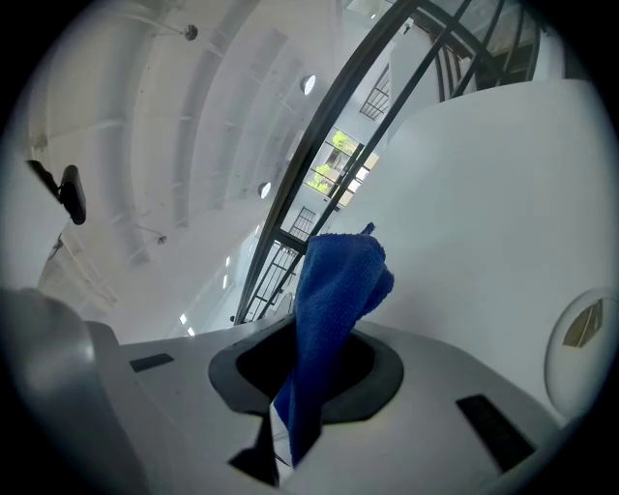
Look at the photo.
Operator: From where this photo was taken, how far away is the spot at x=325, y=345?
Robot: Approx. 7.8 cm.
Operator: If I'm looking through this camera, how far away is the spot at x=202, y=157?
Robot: Approx. 284.7 cm.
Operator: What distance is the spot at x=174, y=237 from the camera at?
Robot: Approx. 297.5 cm.
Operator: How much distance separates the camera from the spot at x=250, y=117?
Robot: Approx. 328.2 cm.
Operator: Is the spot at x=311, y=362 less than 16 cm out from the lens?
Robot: Yes.
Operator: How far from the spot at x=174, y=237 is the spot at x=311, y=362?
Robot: Approx. 452.2 cm.
